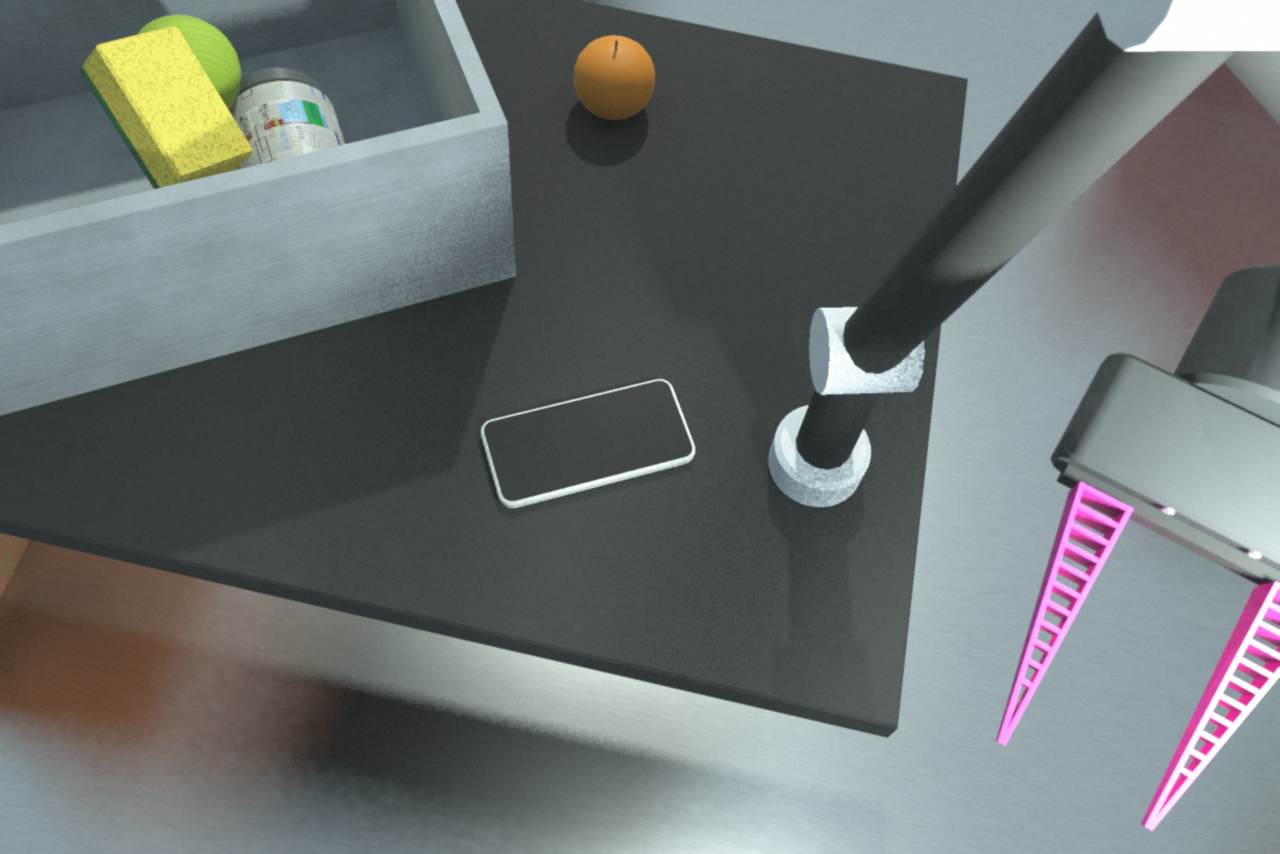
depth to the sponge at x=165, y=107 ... 76.0 centimetres
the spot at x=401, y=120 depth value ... 96.8 centimetres
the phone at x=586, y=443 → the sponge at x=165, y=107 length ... 35.8 centimetres
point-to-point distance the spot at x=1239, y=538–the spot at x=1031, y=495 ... 128.1 centimetres
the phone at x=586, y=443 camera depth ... 82.9 centimetres
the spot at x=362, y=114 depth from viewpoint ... 96.9 centimetres
